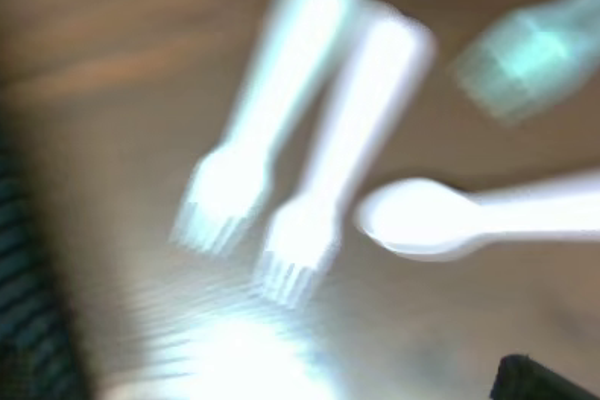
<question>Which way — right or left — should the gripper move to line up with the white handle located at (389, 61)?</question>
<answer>Right.</answer>
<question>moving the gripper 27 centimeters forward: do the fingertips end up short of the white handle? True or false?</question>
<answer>False.</answer>
